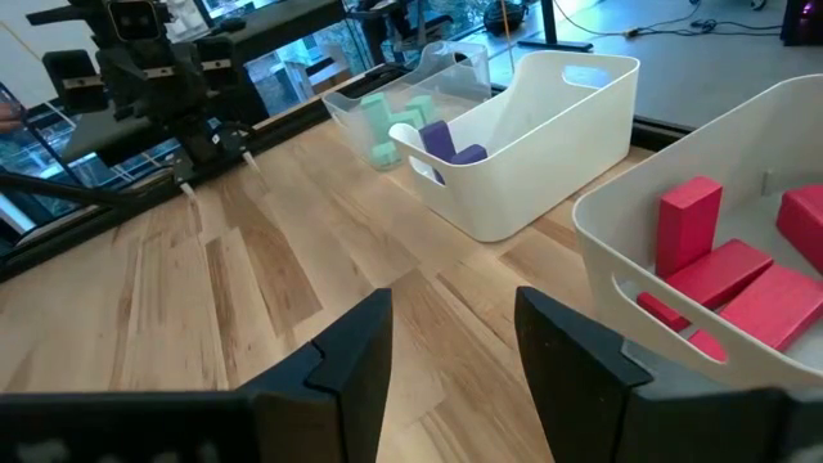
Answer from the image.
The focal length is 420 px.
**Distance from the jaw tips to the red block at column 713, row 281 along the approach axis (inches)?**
4.6 in

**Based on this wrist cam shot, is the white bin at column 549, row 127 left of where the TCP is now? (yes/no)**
No

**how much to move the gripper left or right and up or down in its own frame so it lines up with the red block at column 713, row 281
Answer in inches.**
6.2 in right; 2.1 in down

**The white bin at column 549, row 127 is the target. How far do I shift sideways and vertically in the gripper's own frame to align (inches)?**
3.4 in right; 0.8 in up

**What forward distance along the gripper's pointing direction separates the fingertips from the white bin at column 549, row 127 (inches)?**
8.8 in

